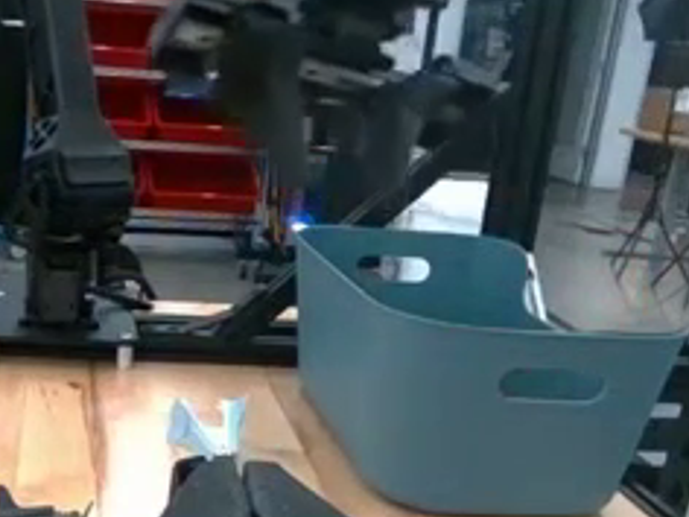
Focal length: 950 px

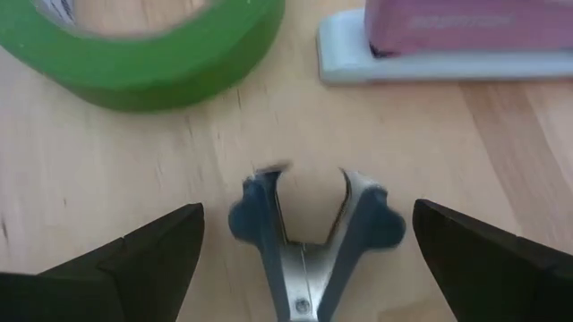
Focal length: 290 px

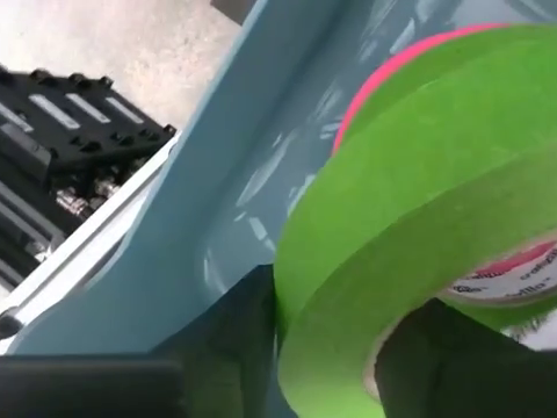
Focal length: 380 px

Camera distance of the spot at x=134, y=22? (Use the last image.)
1009 mm
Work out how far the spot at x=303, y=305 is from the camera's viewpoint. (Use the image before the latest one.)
98 mm
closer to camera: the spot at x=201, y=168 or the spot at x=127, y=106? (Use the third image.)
the spot at x=201, y=168
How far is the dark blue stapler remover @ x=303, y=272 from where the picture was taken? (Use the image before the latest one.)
98 mm
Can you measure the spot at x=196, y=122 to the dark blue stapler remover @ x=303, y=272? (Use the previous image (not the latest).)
73 mm
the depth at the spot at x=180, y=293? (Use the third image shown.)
211 mm
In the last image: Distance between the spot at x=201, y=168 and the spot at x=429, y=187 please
115 mm
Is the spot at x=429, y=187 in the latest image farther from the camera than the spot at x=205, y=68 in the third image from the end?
nope
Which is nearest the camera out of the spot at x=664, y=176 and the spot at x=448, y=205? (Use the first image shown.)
the spot at x=448, y=205
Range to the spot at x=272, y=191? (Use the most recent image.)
210 mm
